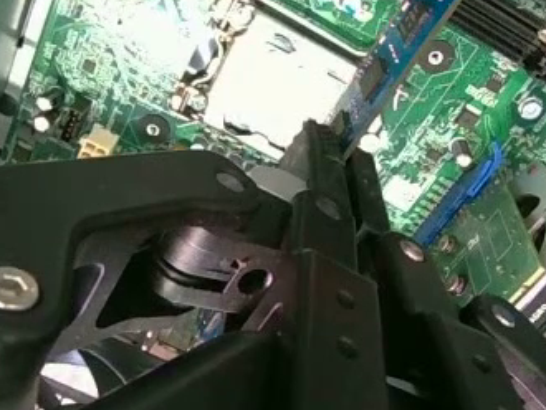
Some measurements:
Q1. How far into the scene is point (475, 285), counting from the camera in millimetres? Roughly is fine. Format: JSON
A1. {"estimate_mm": 205}

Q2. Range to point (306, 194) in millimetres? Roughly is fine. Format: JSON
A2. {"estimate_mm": 127}

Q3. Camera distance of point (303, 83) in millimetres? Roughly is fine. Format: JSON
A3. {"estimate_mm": 228}

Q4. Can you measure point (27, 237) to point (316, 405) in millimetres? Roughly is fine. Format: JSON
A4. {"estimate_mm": 41}

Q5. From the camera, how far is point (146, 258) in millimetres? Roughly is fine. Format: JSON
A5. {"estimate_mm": 113}

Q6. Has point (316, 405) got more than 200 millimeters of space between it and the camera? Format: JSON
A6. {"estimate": false}

